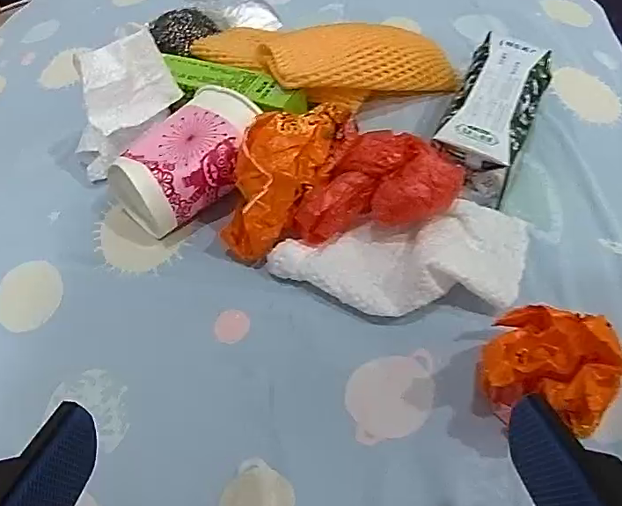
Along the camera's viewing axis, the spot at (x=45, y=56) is 46.4 cm out.
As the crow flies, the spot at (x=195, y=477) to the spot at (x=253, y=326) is 8.1 cm.
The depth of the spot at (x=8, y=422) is 24.4 cm.
